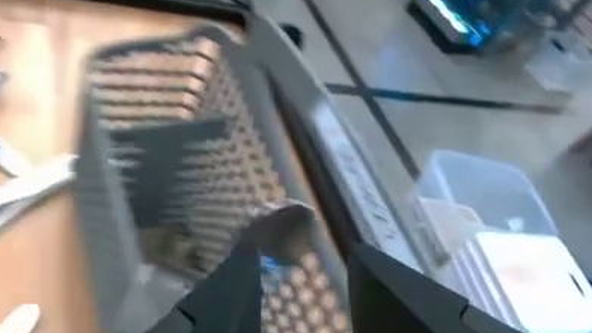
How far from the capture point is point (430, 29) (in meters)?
3.055

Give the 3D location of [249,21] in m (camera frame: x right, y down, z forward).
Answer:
(-0.062, -0.186, 0.637)

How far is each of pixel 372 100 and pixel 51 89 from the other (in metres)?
1.944

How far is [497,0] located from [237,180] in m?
2.980

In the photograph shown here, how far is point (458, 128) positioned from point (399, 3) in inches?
44.22

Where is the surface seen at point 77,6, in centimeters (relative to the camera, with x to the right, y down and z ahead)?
(-24.9, -18.2, 54.3)

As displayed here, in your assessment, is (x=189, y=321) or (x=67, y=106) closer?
(x=189, y=321)

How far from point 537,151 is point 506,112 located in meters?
0.283

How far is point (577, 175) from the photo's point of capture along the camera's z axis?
8.638ft

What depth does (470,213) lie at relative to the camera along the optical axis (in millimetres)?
1835

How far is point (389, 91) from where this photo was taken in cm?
240.8

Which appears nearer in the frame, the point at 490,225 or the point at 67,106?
the point at 67,106

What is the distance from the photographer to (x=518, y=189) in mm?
1894

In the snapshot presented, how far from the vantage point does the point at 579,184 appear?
2.578m

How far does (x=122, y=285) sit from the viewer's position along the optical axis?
0.249 meters

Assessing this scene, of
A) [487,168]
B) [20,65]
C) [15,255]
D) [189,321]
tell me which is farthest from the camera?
[487,168]

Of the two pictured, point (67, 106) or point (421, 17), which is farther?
point (421, 17)

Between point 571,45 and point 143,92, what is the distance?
3447 millimetres

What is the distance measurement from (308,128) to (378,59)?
2.429m

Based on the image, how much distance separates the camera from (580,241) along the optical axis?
223.3 centimetres

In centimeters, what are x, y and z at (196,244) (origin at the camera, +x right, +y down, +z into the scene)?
(-7.6, 5.9, 36.4)

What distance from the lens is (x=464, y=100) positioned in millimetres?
2667

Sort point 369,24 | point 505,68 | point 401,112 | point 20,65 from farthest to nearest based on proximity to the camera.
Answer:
point 505,68, point 369,24, point 401,112, point 20,65
